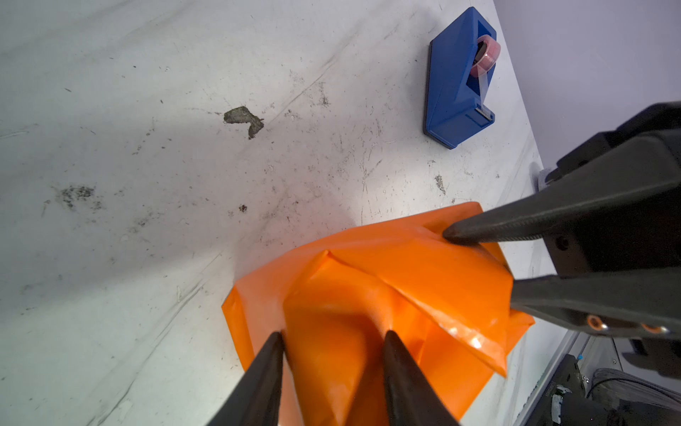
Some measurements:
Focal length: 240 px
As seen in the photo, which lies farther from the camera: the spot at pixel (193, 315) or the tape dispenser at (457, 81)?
tape dispenser at (457, 81)

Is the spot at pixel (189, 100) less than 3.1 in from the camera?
No

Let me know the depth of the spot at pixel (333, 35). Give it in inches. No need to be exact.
11

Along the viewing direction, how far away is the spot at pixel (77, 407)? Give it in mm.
138

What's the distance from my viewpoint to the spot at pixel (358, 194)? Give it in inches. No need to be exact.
10

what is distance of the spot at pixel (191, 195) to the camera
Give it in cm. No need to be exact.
18

